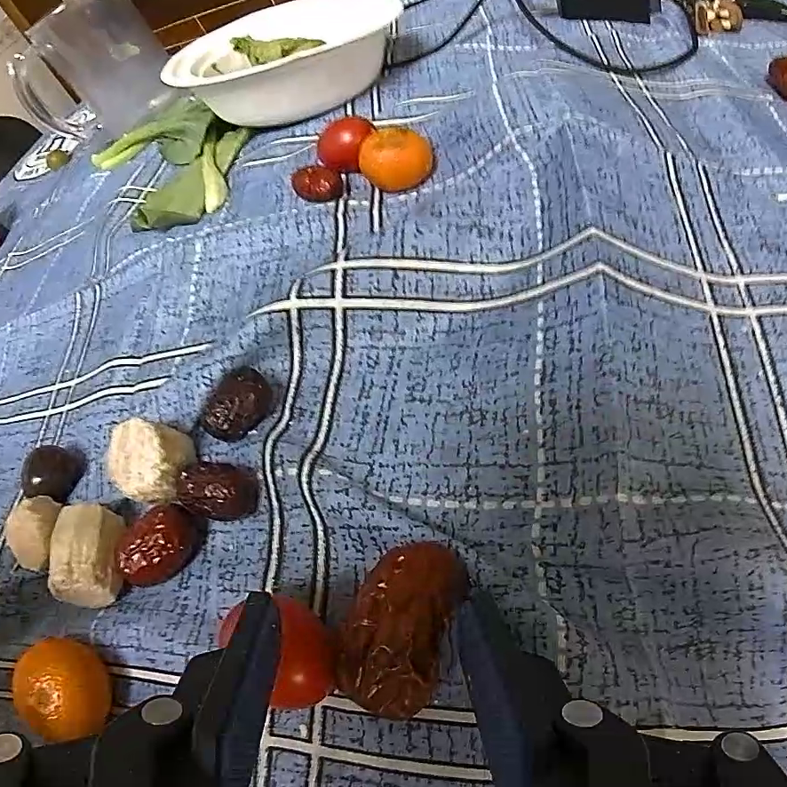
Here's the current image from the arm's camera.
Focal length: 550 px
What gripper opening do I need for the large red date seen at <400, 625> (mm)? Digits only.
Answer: 24
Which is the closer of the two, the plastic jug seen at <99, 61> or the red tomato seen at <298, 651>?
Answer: red tomato
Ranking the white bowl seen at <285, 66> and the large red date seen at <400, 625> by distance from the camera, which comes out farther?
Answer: white bowl
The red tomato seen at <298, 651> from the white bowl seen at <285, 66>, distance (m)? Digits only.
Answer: 0.271
